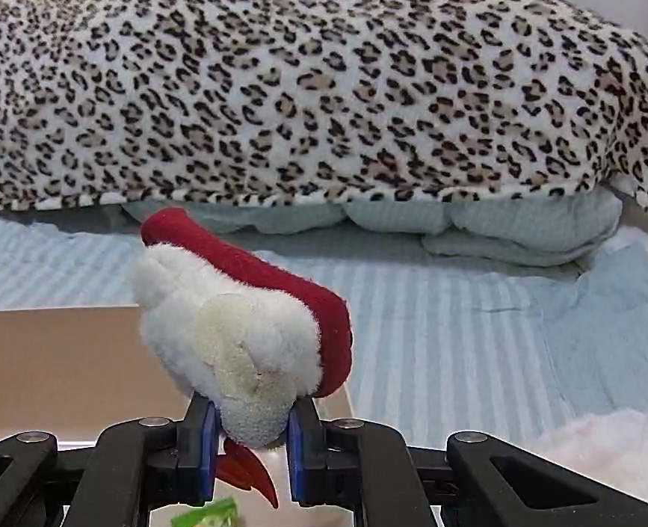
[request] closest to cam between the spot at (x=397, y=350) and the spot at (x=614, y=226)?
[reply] The spot at (x=397, y=350).
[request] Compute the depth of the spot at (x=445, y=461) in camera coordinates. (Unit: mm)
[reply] 91 millimetres.
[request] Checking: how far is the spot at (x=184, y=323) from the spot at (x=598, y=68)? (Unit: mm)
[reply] 639 millimetres.
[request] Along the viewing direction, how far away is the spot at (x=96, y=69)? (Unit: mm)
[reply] 647 millimetres.
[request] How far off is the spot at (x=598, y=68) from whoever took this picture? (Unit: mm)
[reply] 588 millimetres.
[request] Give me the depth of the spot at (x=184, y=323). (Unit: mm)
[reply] 128 millimetres.
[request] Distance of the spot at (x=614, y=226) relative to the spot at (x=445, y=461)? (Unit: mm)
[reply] 739 millimetres.
